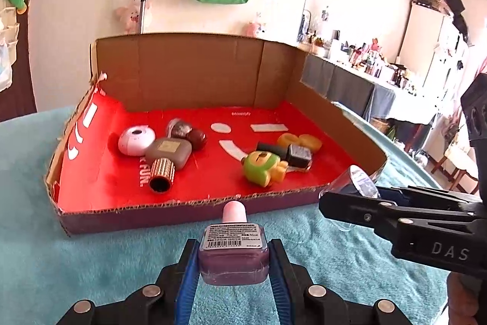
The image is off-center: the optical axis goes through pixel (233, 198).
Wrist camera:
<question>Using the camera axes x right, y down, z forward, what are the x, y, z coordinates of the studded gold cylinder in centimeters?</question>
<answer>[-6.9, -1.5, 22.9]</answer>
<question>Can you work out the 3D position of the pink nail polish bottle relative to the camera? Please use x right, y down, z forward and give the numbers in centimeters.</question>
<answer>[0.1, 3.0, 10.4]</answer>
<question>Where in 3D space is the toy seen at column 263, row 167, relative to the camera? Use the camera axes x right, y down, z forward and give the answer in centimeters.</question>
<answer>[3.3, -2.0, 24.7]</answer>
